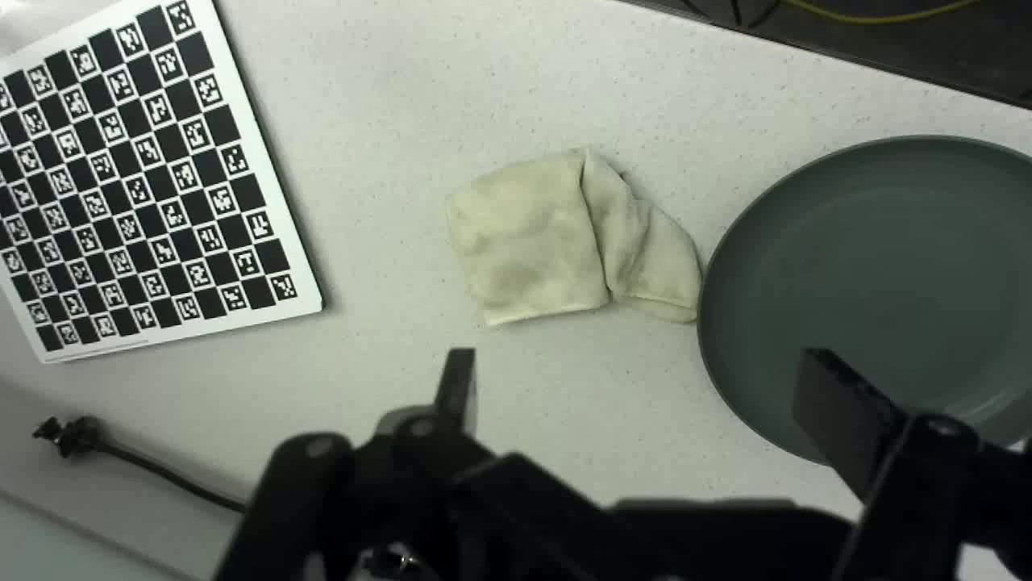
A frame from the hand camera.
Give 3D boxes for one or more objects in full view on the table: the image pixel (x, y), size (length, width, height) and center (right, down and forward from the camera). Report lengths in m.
- beige folded cloth: [563, 232]; [0.184, 0.145, 0.045]; [0.043, -0.035, 0.464] m

